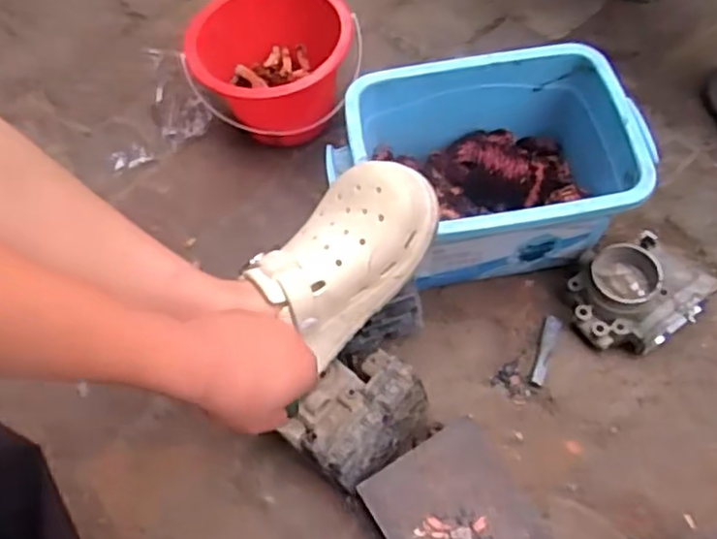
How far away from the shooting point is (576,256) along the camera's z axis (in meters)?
0.71

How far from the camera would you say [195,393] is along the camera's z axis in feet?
1.25

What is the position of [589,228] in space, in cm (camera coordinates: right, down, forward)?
(21.9, -3.9, 65.6)

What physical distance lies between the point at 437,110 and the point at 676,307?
30.6cm

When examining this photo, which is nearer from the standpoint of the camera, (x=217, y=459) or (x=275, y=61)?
(x=217, y=459)

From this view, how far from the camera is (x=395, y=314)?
0.65 meters

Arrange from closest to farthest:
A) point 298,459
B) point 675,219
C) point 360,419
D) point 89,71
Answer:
point 360,419 → point 298,459 → point 675,219 → point 89,71

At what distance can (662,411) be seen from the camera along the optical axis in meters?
0.66

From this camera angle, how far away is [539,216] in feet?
1.97

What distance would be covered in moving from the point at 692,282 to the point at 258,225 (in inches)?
18.36

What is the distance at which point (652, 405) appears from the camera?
66.2 cm

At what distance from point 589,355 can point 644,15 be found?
19.29 inches

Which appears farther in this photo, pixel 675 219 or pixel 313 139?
pixel 313 139

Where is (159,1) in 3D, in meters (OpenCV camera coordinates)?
(-0.288, -0.387, 0.998)

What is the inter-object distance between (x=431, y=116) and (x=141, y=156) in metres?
0.37

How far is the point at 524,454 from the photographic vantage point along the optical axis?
0.65 m

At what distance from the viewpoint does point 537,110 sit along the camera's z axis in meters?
0.74

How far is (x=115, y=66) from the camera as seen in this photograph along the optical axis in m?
0.93

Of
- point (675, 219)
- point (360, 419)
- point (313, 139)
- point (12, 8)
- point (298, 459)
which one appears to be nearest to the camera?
point (360, 419)

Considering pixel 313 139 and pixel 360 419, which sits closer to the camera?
pixel 360 419

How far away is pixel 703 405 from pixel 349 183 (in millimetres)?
398

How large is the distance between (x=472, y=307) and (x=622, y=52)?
0.40 meters

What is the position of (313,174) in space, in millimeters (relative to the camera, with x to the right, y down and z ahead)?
(-54, -114, 831)
